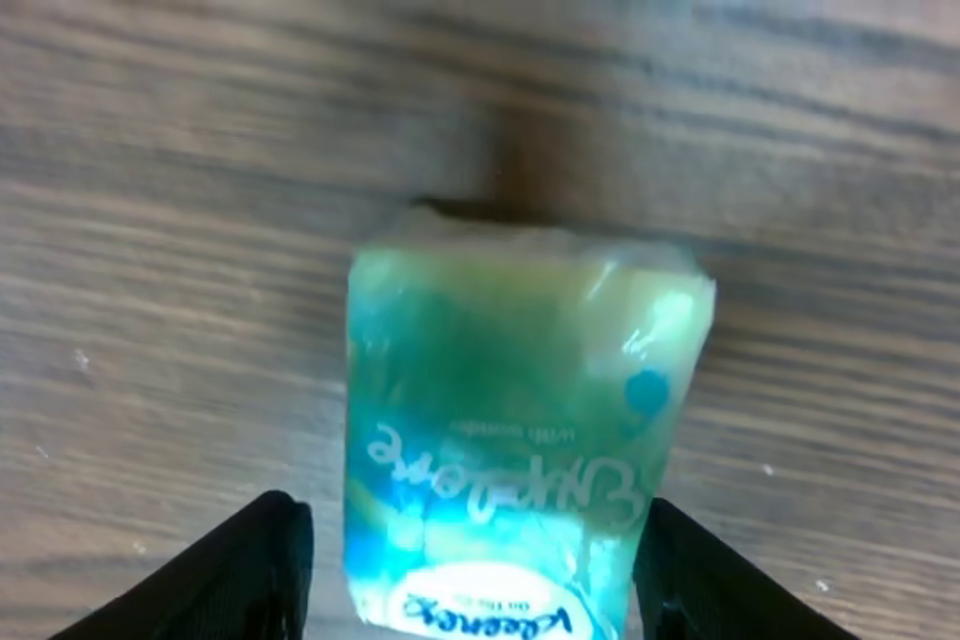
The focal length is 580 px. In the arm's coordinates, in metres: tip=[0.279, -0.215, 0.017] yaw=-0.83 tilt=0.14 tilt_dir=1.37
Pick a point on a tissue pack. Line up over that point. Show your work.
Tissue pack: pixel (518, 427)
Spot straight below the gripper: (459, 525)
Offset right in the image ≈ 0.009 m
Offset up in the image ≈ 0.024 m
Image right, in the arm's axes = (cos(yaw), sin(yaw)) = (cos(-0.83), sin(-0.83)) = (0.675, -0.738)
Image up, in the arm's axes = (-sin(yaw), cos(yaw)) = (0.738, 0.675)
Move = offset right × image right + offset up × image up = 0.009 × (0.675, -0.738) + 0.024 × (0.738, 0.675) = (0.024, 0.010) m
New position = tip + move = (0.279, -0.215) + (0.024, 0.010) = (0.303, -0.205) m
Length of the move = √(0.024² + 0.010²) = 0.026 m
Lined up to begin with (within 0.02 m)? 0.026 ≥ 0.02, so no
